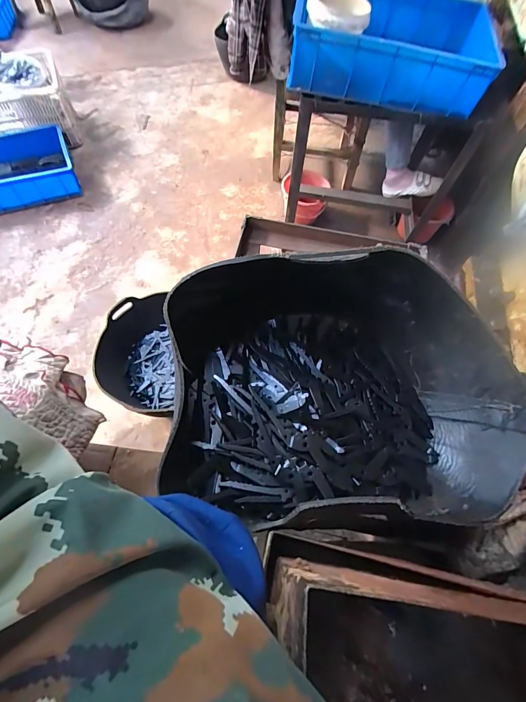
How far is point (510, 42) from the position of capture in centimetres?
101.0

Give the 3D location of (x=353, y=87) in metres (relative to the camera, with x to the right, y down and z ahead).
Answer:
(0.240, -0.699, 0.876)

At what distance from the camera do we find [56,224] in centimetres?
164.4

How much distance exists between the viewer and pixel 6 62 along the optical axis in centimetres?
167.3

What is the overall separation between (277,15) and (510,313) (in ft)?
4.256

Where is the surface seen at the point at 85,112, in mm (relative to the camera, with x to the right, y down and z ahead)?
(-1116, -1499, 2107)

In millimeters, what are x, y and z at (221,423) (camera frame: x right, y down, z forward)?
(-56, 96, 463)

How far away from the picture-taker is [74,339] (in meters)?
1.315

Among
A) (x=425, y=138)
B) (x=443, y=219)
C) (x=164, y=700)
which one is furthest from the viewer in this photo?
(x=443, y=219)

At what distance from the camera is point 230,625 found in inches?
7.09

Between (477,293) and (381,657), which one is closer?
(381,657)

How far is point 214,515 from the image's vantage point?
306mm

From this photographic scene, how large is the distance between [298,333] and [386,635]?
376 mm

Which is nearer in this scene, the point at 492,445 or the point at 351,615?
the point at 351,615

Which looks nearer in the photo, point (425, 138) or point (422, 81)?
point (422, 81)

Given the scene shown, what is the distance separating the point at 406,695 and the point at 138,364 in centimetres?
105.9

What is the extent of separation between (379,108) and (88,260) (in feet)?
4.185

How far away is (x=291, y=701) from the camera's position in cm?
16.6

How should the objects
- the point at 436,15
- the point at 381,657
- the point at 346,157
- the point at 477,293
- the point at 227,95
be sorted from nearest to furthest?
the point at 381,657 < the point at 477,293 < the point at 436,15 < the point at 346,157 < the point at 227,95

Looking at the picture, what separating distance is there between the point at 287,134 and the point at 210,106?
521 millimetres

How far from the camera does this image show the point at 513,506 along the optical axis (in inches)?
14.94

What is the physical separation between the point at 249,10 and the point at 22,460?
4.780 feet

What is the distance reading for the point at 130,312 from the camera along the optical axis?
1.144m
